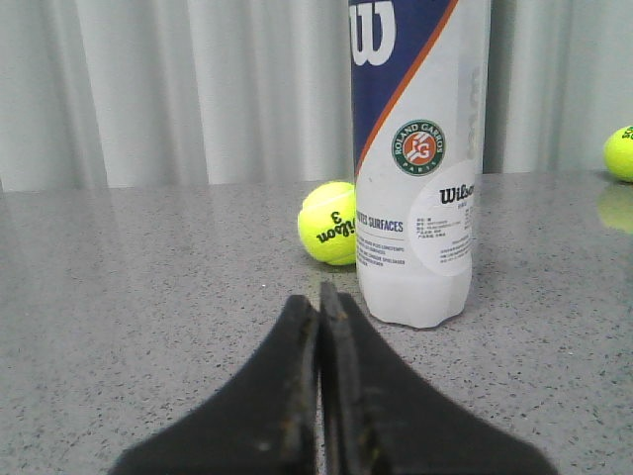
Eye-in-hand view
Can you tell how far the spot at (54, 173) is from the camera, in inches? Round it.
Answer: 27 in.
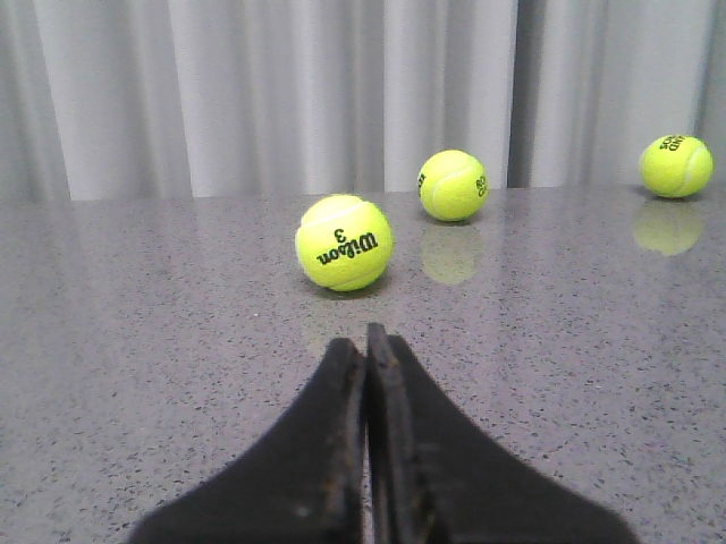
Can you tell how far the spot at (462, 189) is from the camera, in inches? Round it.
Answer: 20 in.
